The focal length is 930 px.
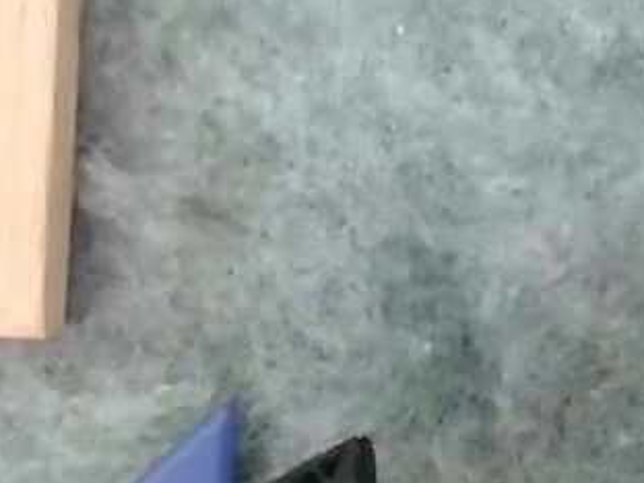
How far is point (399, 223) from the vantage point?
5.29 inches

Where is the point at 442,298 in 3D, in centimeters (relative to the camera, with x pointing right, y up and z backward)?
(1.7, -0.8, -13.4)

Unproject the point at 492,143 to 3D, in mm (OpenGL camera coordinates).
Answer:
(24, 14, -134)

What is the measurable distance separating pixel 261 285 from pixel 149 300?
0.051 ft

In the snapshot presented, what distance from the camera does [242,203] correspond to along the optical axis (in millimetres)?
135

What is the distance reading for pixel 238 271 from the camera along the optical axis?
0.135 metres

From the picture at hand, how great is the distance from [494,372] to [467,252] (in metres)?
0.018

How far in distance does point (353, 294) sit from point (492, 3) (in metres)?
0.046

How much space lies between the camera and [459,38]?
0.135 meters

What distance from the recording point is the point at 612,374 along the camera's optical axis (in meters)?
0.132

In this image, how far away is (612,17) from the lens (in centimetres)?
13.4

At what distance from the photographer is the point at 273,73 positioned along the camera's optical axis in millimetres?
136

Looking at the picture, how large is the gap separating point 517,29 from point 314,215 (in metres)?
0.039

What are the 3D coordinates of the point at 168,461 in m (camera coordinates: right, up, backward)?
(-0.020, -0.029, -0.126)

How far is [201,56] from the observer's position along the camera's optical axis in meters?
0.136

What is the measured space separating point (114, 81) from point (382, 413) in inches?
2.35

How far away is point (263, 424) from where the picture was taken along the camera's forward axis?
0.439ft

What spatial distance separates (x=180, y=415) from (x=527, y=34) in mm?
73
